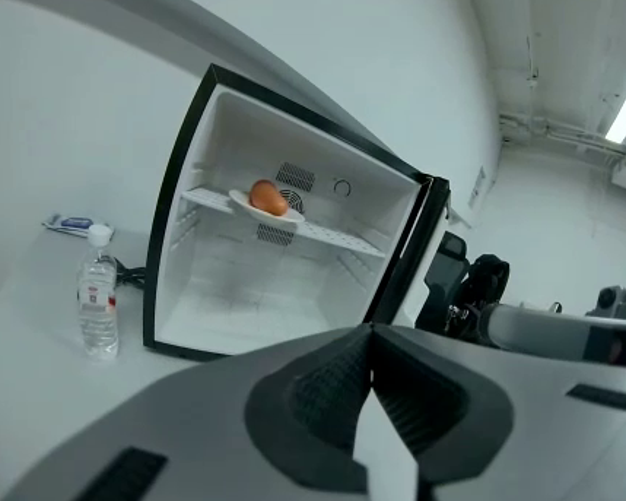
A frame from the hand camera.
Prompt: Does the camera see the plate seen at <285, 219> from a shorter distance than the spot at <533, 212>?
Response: yes

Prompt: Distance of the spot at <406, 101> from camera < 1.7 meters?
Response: yes

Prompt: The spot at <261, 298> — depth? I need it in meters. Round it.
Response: roughly 0.60 meters

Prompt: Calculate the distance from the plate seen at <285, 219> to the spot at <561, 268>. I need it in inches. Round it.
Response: roughly 141 inches

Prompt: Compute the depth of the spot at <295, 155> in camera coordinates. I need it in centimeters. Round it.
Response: roughly 50 centimeters

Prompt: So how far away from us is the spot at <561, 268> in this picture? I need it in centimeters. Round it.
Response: roughly 180 centimeters

